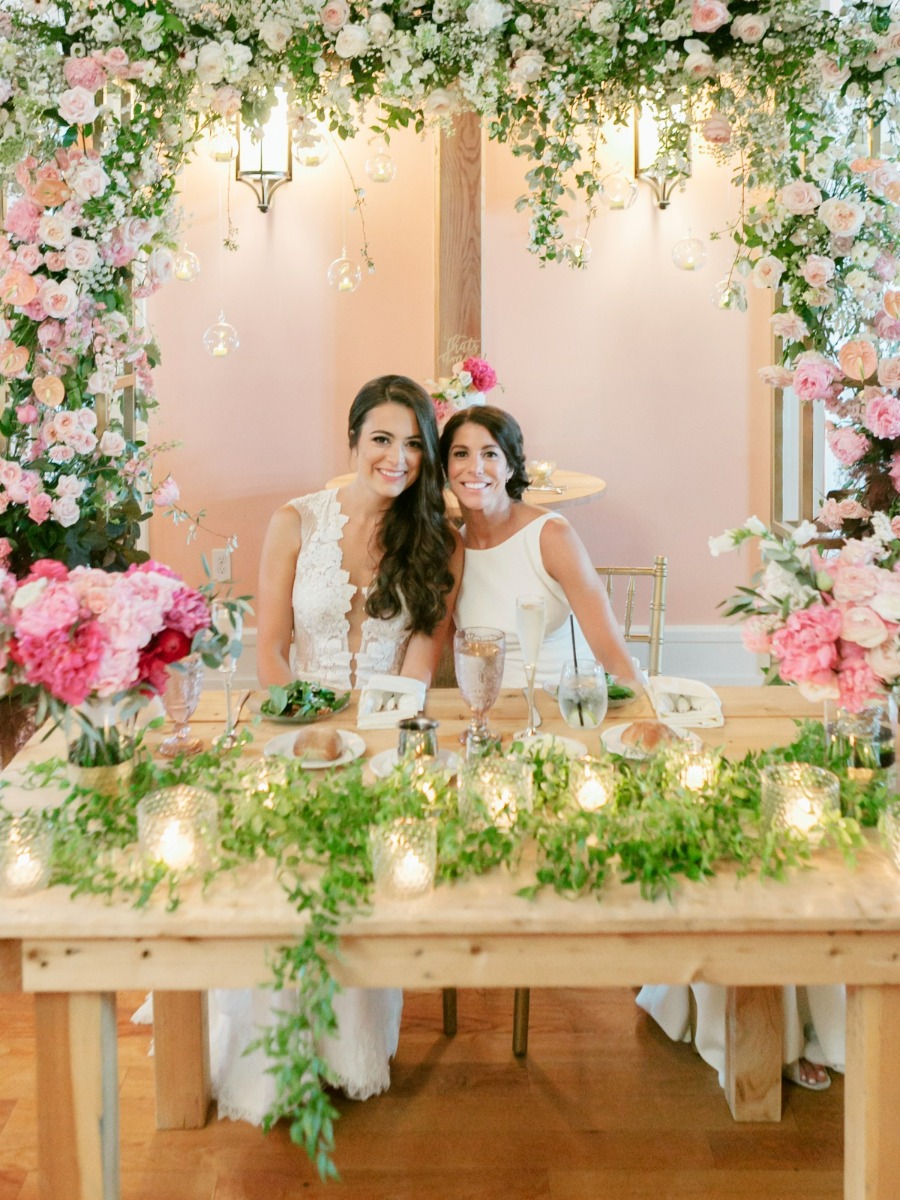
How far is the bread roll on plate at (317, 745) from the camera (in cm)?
172.1
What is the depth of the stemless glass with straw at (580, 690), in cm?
174.9
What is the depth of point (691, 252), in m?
3.039
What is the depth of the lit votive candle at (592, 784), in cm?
148.8
